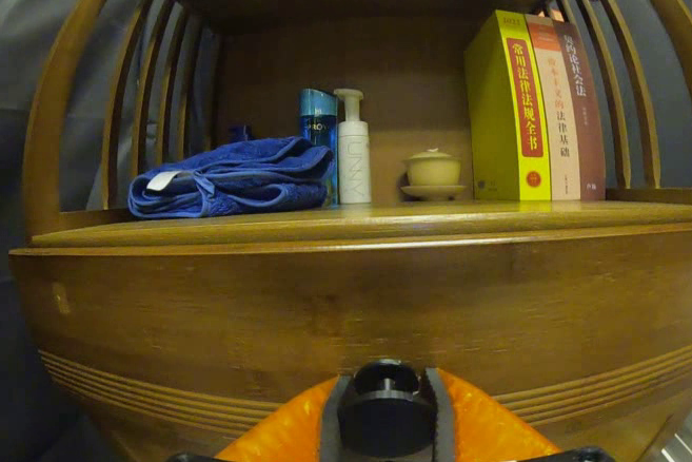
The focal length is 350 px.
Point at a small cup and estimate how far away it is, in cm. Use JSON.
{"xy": [433, 168], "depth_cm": 43.8}
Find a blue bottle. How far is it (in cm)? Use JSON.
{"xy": [316, 102], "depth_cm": 42.4}
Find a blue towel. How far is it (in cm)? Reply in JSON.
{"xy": [255, 176], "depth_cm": 25.6}
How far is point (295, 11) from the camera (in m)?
0.443
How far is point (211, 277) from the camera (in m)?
0.163
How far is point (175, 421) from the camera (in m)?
0.161
